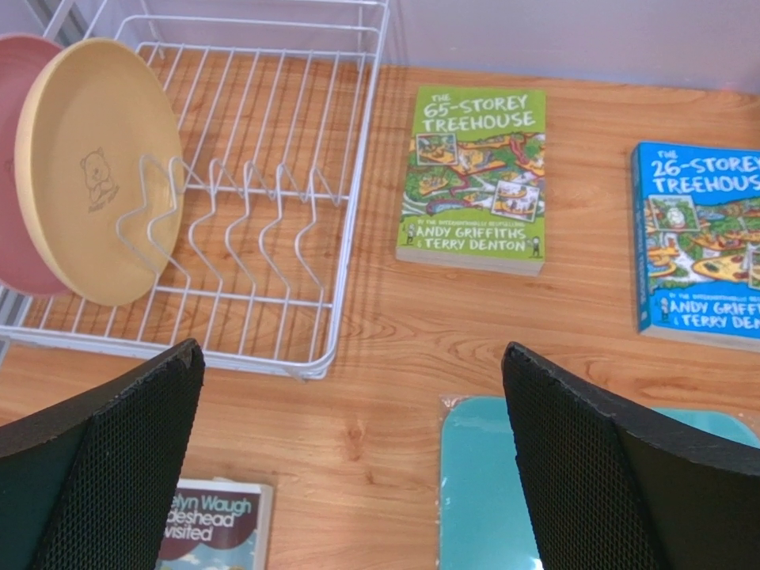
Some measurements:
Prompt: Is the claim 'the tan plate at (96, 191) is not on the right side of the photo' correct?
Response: yes

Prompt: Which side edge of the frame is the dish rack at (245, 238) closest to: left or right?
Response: left

